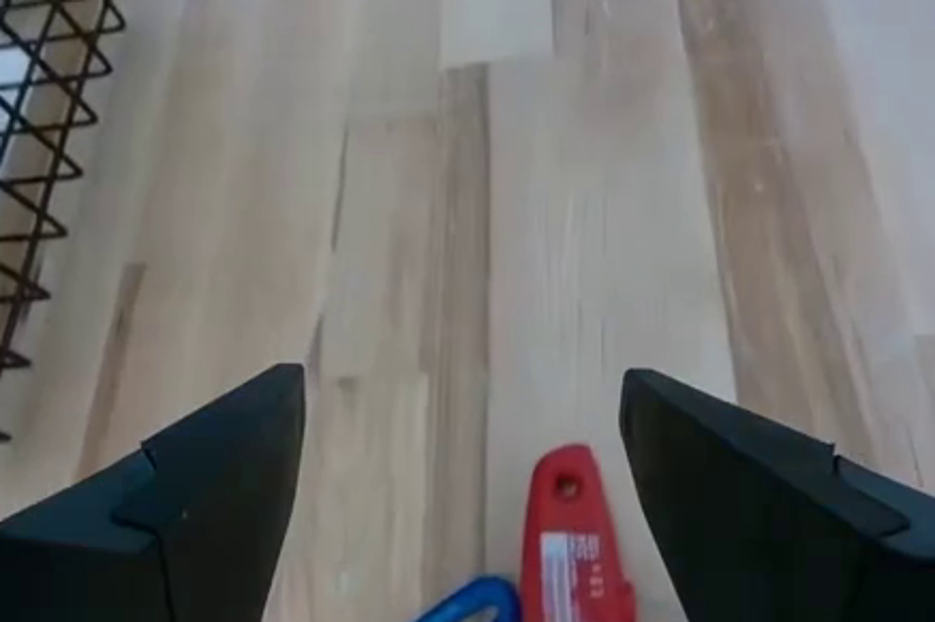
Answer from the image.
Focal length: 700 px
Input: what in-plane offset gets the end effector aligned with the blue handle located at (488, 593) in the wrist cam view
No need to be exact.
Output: Right by 0.01 m, then down by 0.09 m.
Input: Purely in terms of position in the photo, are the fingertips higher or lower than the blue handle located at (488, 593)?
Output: Higher.
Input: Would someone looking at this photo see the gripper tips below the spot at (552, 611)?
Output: No.
